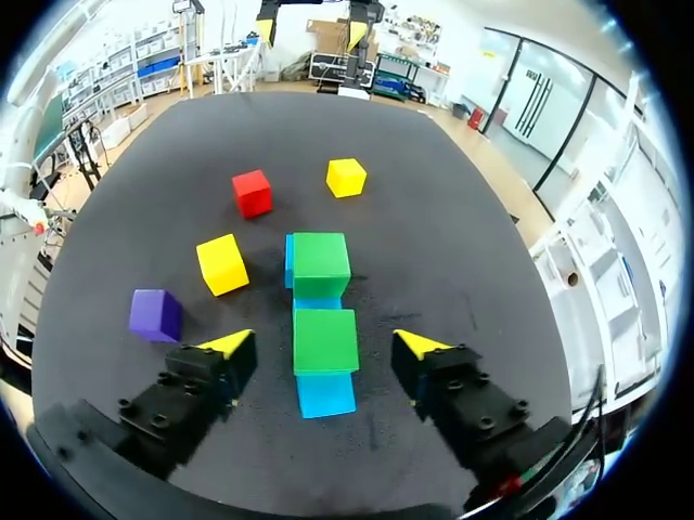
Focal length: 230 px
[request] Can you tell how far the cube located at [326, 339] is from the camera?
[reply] 101 millimeters.
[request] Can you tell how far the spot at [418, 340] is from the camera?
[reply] 87 millimeters.
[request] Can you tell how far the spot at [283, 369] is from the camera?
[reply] 138 millimeters.
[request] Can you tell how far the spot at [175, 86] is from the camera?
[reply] 2464 millimeters.
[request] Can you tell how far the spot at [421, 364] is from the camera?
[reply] 71 millimeters.
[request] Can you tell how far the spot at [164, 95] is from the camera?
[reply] 2469 millimeters.
